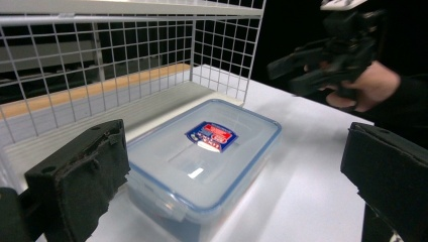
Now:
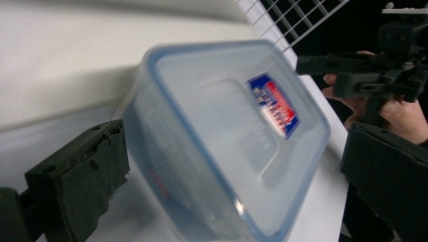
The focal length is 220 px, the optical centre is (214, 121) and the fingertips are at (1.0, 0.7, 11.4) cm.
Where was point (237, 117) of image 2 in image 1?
[178, 156]
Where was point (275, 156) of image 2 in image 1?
[209, 165]
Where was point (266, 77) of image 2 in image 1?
[204, 123]
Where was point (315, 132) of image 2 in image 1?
[260, 136]
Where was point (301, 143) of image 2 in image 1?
[242, 149]
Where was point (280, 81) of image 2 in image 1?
[217, 120]
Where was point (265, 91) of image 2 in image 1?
[200, 133]
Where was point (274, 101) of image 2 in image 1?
[208, 135]
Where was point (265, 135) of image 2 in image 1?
[200, 156]
